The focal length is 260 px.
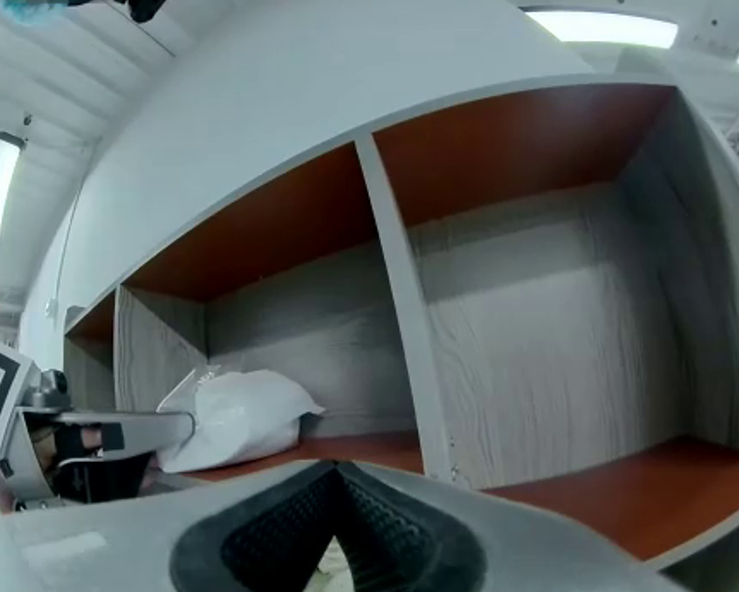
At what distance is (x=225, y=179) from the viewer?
384 mm

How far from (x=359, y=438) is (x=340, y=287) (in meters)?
0.154

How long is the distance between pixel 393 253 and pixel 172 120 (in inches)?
32.95

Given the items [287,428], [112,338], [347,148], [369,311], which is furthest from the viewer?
[112,338]

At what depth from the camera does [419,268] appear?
0.826ft

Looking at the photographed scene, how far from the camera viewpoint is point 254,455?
0.162m

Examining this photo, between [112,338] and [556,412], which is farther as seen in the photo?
[112,338]

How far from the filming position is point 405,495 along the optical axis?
68mm

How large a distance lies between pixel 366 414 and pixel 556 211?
10.64 inches

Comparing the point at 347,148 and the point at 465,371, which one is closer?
the point at 347,148

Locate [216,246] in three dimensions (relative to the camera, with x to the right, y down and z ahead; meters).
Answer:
(-0.141, -0.051, 0.221)

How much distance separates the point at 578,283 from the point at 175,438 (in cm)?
35.5

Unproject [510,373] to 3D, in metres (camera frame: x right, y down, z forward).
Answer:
(0.123, 0.063, 0.206)

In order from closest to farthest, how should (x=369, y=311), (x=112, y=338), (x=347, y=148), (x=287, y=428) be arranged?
(x=347, y=148)
(x=287, y=428)
(x=369, y=311)
(x=112, y=338)

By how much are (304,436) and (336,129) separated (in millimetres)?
390

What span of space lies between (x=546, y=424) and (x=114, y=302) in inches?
19.67

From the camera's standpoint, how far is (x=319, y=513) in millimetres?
76

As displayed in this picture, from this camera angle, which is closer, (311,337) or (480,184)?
(480,184)

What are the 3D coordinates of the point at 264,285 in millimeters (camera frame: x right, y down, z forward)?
(-129, -15, 308)

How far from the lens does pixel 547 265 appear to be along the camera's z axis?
21.8cm

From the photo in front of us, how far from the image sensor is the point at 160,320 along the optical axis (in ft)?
0.851

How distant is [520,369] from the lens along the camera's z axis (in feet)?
0.669

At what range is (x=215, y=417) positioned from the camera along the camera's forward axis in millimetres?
162
